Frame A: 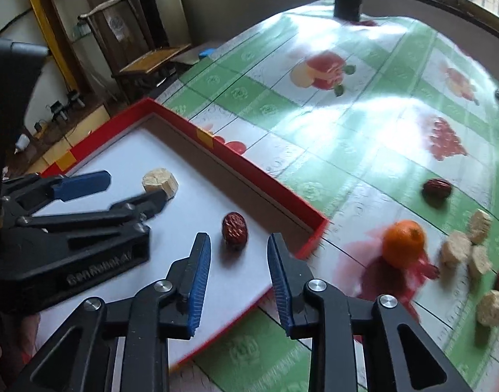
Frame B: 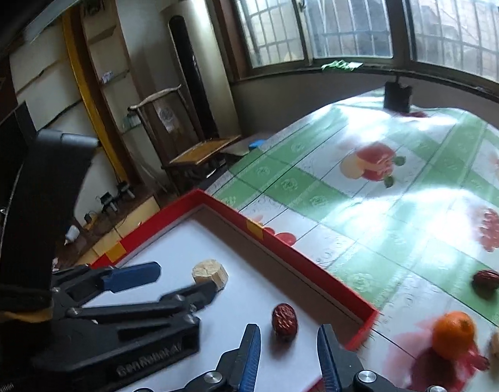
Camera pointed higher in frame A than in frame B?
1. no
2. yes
1. no
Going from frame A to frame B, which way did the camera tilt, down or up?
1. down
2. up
2. up
